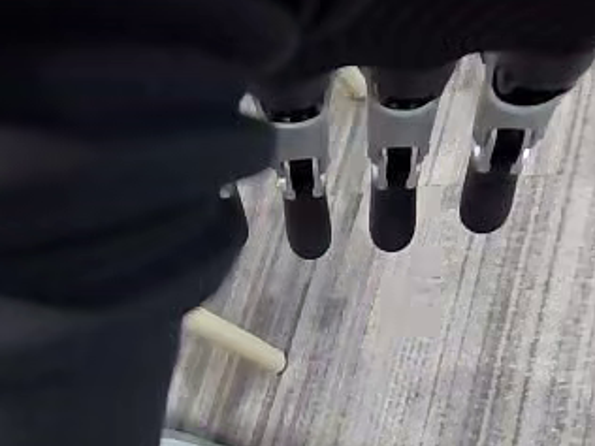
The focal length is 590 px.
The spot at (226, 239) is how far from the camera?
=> Roughly 0.067 meters from the viewpoint.
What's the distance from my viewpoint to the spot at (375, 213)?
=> I'd say 0.188 meters.
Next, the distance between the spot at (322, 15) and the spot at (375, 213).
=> Approximately 0.124 meters.
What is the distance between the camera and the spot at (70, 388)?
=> It's about 0.058 meters away.
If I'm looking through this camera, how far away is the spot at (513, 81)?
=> Looks like 0.126 meters.
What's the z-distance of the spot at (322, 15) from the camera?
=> It's roughly 0.067 meters from the lens.
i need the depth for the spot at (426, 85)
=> It's 0.140 meters away.
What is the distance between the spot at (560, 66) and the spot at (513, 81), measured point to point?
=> I get 0.015 meters.
